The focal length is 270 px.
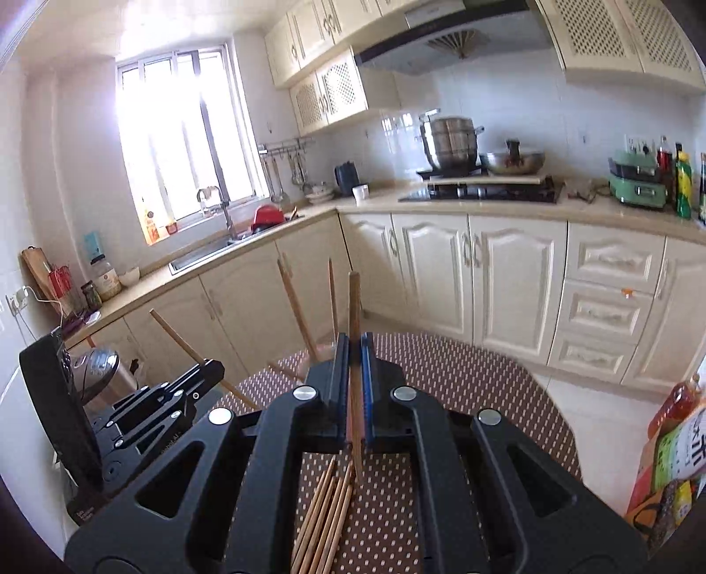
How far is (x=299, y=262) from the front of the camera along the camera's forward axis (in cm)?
147.3

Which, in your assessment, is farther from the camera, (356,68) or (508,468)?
(356,68)

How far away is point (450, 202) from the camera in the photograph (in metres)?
1.066

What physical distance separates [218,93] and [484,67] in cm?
182.0

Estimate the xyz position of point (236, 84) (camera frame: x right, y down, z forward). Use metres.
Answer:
(-0.895, -1.420, 1.559)

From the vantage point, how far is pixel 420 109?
1.482 m

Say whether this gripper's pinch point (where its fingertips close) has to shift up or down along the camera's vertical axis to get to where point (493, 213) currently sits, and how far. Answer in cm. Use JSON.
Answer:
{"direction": "up", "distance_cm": 25.7}

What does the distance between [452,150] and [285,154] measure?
128.9cm

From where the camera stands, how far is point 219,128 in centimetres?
161.6

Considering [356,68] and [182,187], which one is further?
[182,187]

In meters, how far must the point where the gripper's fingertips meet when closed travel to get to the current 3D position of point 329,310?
1.564

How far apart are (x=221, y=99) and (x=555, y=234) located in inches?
87.62

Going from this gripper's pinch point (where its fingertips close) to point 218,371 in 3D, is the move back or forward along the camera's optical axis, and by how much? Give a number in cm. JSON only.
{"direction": "forward", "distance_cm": 6.0}

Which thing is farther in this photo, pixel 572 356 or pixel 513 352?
pixel 513 352

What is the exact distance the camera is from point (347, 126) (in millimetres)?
1926

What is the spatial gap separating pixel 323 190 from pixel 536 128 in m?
1.489

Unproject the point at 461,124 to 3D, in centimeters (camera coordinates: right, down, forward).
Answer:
(50.0, -69.2, 107.6)

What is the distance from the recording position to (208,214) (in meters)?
1.630

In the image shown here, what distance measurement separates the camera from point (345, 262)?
169.6 centimetres

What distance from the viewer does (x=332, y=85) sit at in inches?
58.89

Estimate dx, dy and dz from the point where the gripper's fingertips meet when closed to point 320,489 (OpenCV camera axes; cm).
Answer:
(-4.3, 22.7, 12.2)

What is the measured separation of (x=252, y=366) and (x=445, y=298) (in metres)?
1.084

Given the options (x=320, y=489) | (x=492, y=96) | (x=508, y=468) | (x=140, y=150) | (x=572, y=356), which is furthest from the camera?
(x=140, y=150)

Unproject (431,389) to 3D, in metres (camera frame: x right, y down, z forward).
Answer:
(0.115, 0.174, 0.369)

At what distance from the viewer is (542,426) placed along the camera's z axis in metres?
0.243

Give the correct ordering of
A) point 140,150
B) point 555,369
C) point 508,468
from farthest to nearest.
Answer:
point 140,150 > point 555,369 > point 508,468

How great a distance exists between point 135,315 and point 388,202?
134.4cm
